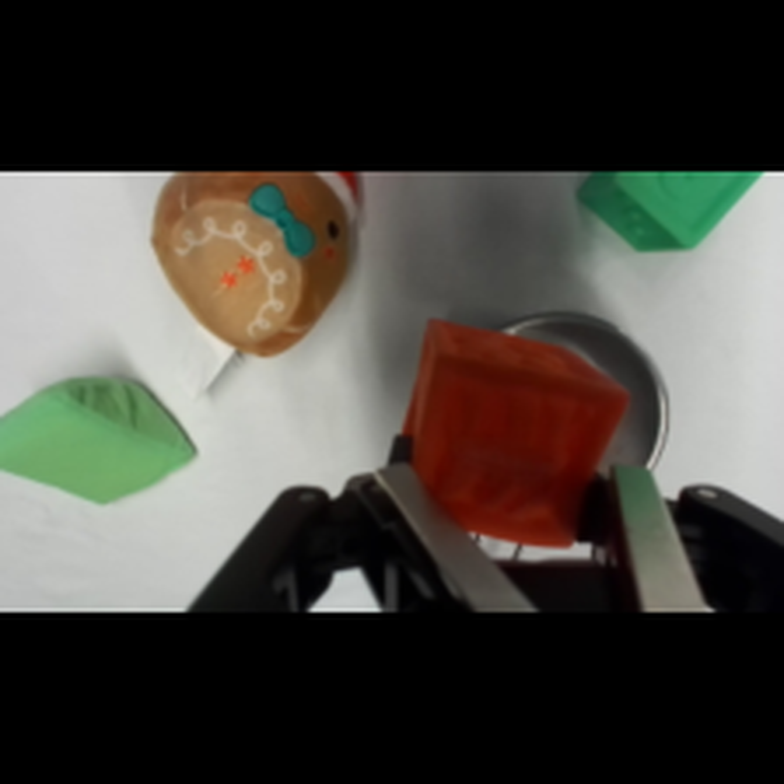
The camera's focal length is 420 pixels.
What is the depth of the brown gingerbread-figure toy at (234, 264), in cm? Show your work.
Physical size ≈ 8.9 cm
Opposite edges: (162, 264), (348, 264)
Size in the image = 348 - 162 = 186 px
Distance from the camera = focal length · physical size / size in the image = 420 · 8.9 / 186 = 20.1 cm
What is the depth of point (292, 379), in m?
0.292
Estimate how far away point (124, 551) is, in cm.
33.9
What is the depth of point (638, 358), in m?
0.227
